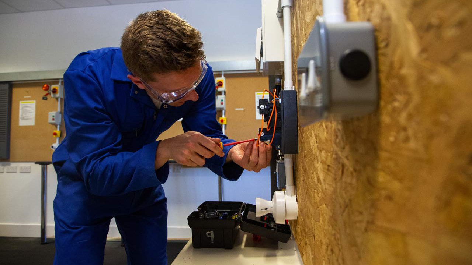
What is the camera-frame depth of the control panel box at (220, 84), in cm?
283.4
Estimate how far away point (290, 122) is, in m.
0.94
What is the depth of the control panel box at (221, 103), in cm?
282.8
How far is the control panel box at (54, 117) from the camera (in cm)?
295.5
